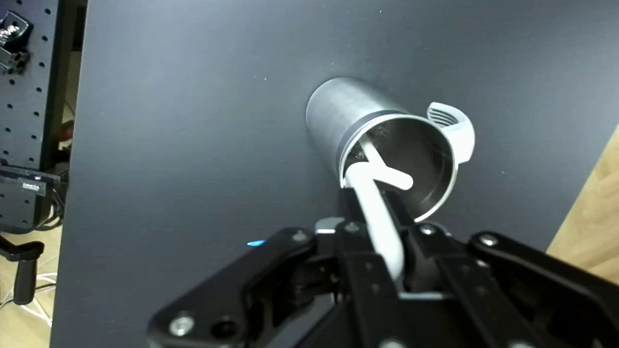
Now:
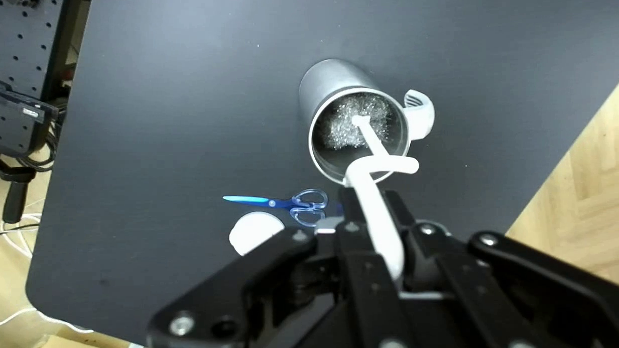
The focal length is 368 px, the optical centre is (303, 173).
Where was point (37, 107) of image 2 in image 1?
[37, 180]
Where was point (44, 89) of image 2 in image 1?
[42, 158]
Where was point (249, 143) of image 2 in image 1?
[269, 183]
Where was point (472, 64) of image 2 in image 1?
[497, 65]
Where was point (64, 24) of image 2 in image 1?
[55, 86]
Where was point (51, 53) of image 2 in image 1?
[46, 119]
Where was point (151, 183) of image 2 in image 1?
[169, 239]
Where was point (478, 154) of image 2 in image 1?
[514, 158]
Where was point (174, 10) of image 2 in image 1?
[172, 55]
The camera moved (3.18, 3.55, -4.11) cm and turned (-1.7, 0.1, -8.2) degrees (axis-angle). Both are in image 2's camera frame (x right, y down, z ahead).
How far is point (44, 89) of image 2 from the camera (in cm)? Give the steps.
In image 1: (42, 158)
Lens distortion: small
With the camera's turn undone = (42, 158) rotated by (1.7, -0.1, 8.2) degrees = (46, 110)
Disparity in y = 110 - 89 = 21 px
Pixels from centre = 110 - 173 = -63 px
Depth = (focal length * move down - pixels from centre * move ahead) / disparity = (368 * 3.55 - (-63) * (-4.11)) / 21 = (1306.4 - 258.93) / 21 = 1047.47 / 21 = 49.9 cm
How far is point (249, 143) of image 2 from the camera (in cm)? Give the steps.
In image 1: (269, 183)
Lens distortion: small
With the camera's turn undone = (269, 183) rotated by (1.7, -0.1, 8.2) degrees = (268, 167)
Disparity in y = 167 - 143 = 24 px
Pixels from centre = 167 - 173 = -6 px
Depth = (focal length * move down - pixels from centre * move ahead) / disparity = (368 * 3.55 - (-6) * (-4.11)) / 24 = (1306.4 - 24.66) / 24 = 1281.74 / 24 = 53.4 cm
